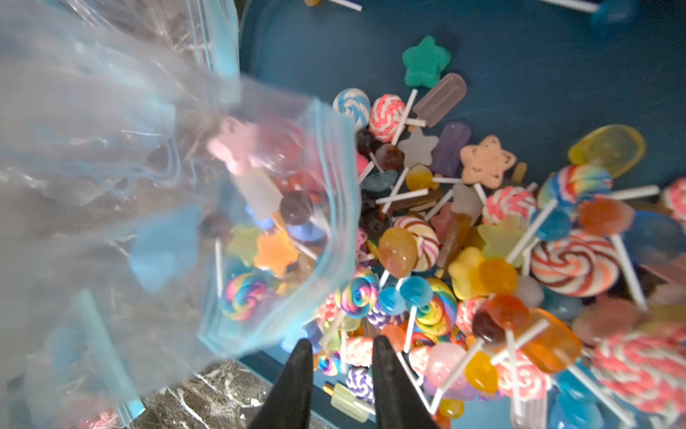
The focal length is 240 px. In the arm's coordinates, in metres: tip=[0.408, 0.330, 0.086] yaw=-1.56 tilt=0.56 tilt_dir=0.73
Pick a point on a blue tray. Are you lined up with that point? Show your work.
Blue tray: at (556, 82)
Spot straight below the gripper: (371, 307)
Offset right in the image ≈ 0.084 m
Offset up in the image ≈ 0.109 m
Image right, in the arm's axes = (cos(yaw), sin(yaw)) = (cos(-1.56), sin(-1.56)) = (0.011, -1.000)
Image up, in the arm's axes = (-sin(yaw), cos(yaw)) = (1.000, 0.011)
Move = offset right × image right + offset up × image up = 0.084 × (0.011, -1.000) + 0.109 × (1.000, 0.011) = (0.110, -0.083) m
New position = tip + move = (0.408, 0.330) + (0.110, -0.083) = (0.518, 0.247) m
Distance to move = √(0.110² + (-0.083)²) = 0.138 m
Lined up (within 0.02 m)? 0.138 ≥ 0.02, so no
